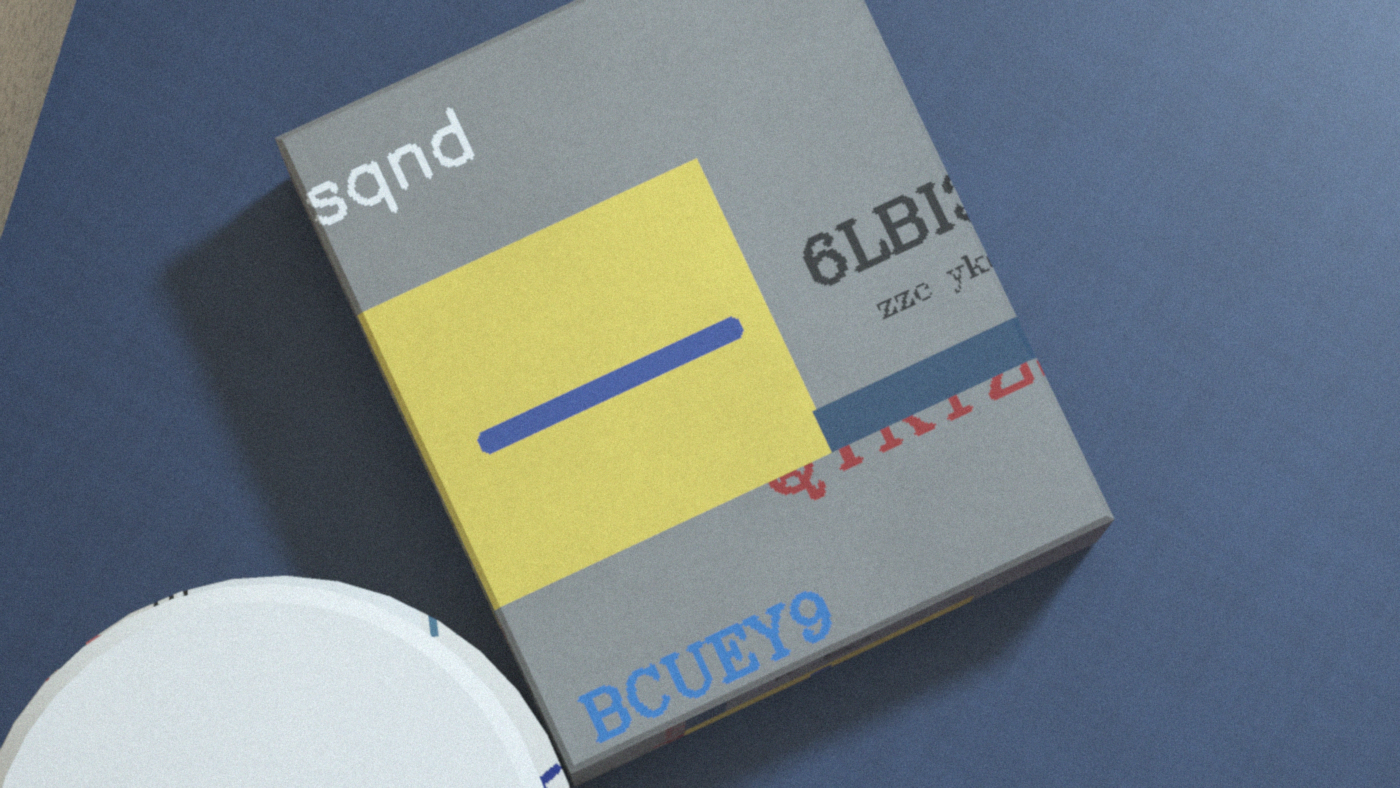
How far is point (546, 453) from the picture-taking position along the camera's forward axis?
641 mm

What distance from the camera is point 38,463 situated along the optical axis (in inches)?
26.31

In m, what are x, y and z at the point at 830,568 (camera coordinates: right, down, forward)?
(0.016, 0.021, 0.639)

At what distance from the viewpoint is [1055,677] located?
666mm

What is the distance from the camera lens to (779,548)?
64.0 cm

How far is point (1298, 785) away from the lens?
0.66m

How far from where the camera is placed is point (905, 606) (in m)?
0.64

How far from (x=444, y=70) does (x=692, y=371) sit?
0.160 feet

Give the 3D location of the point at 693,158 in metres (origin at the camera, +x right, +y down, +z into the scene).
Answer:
(-0.001, -0.029, 0.646)

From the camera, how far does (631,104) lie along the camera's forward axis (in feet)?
2.12

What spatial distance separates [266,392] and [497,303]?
0.04 m

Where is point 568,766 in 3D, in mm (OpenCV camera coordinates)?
(-16, 46, 637)

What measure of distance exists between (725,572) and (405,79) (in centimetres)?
7.3

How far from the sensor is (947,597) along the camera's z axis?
640 mm

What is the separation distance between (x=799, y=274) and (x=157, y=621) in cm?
12.4

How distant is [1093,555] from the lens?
2.191ft

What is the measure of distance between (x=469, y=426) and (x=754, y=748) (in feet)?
0.19

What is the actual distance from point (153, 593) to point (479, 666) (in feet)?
0.36
